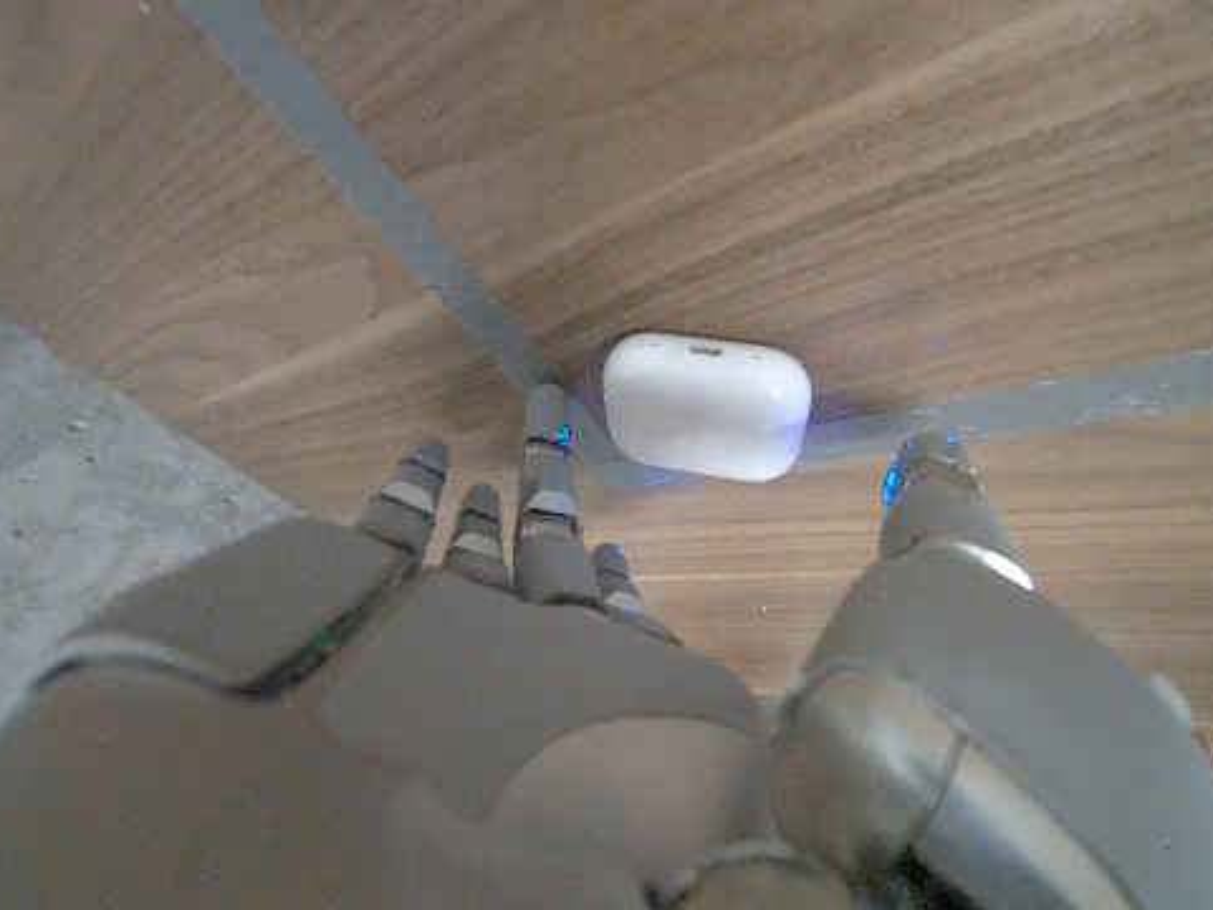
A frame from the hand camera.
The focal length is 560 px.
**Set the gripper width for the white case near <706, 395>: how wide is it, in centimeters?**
About 3.8 cm across.

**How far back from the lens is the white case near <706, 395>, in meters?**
0.153 m or so.

